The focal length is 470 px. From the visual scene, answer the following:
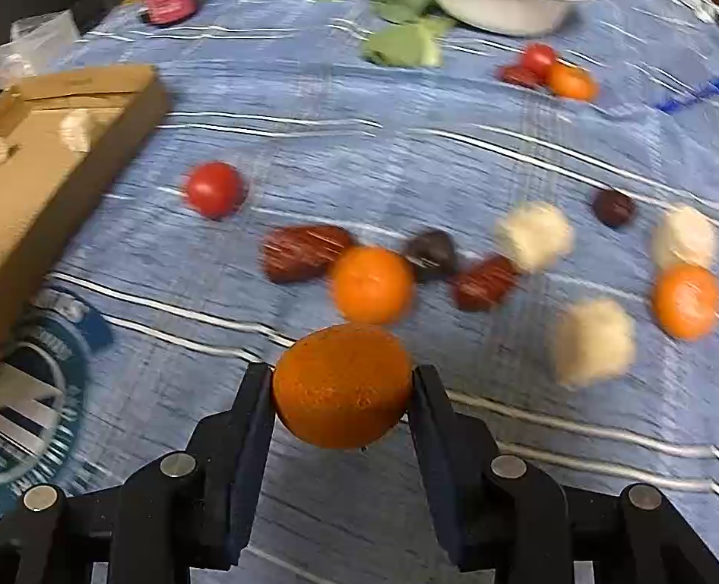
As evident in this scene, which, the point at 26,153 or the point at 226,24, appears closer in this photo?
the point at 26,153

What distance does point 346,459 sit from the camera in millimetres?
172

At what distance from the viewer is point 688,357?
6.92 inches

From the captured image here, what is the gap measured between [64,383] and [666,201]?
34.0cm

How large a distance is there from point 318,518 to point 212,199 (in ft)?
0.537

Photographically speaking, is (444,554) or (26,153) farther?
(26,153)

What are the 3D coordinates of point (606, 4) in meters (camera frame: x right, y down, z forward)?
(0.257, -0.284, 0.360)

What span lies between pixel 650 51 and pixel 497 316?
315 millimetres

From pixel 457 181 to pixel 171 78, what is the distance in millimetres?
245

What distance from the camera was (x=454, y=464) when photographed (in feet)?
0.260

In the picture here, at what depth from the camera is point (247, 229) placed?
238mm

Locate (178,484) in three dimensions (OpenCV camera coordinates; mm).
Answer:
(-30, 34, 71)

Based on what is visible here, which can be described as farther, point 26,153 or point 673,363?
point 26,153

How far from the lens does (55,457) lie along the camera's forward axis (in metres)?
0.174

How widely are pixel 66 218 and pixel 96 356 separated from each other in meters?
0.097

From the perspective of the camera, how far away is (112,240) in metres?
0.241

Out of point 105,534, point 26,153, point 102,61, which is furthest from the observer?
point 102,61

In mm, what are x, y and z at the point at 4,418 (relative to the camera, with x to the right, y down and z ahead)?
(-183, 71, 185)

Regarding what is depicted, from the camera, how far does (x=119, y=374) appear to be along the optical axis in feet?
0.649

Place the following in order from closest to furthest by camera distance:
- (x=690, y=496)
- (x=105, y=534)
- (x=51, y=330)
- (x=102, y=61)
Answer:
(x=105, y=534) < (x=690, y=496) < (x=51, y=330) < (x=102, y=61)

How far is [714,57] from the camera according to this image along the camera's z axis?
0.306 metres

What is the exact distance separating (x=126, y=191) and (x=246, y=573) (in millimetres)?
234

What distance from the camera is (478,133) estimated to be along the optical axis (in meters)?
0.253
